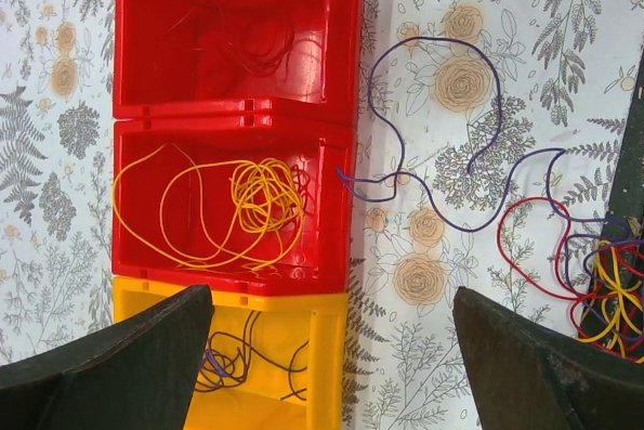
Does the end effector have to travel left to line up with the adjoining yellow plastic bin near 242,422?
Yes.
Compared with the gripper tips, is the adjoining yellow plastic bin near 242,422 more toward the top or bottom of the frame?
The adjoining yellow plastic bin near 242,422 is nearer the bottom of the frame than the gripper tips.
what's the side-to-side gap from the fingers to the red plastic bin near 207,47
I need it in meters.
Maybe 0.117 m left.
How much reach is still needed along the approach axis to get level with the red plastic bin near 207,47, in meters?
About 0.297 m.
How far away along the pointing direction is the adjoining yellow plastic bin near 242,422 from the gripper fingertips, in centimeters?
The adjoining yellow plastic bin near 242,422: 2.3 cm.
